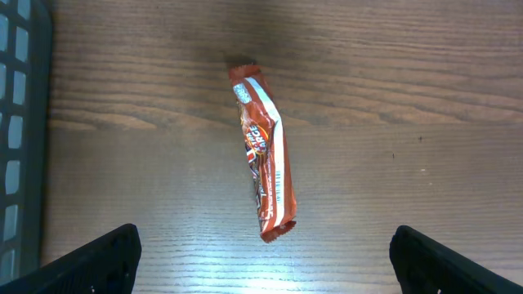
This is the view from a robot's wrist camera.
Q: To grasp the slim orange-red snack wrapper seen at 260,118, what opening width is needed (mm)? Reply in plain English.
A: From the image, the width of the slim orange-red snack wrapper seen at 260,118 is estimated at 42 mm.
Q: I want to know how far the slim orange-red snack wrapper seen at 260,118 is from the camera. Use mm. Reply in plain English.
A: In camera coordinates, the slim orange-red snack wrapper seen at 260,118 has a depth of 256 mm.
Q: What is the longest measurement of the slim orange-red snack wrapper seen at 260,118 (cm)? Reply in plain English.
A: In real life, the slim orange-red snack wrapper seen at 260,118 is about 16.8 cm long.
